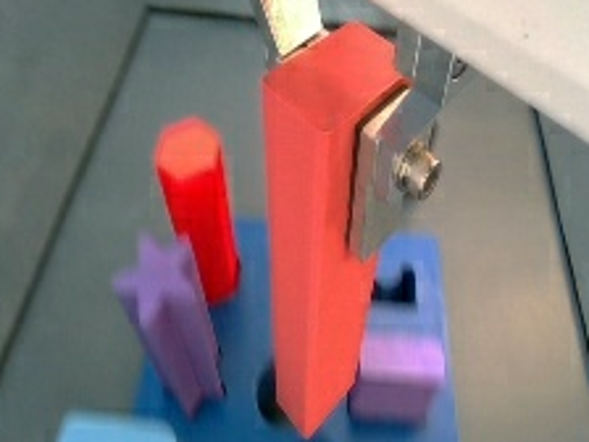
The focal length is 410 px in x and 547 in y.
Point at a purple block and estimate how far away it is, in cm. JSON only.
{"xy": [161, 295], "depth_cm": 21.0}
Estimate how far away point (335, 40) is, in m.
0.133
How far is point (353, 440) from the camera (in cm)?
28.4
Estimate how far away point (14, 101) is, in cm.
40.1
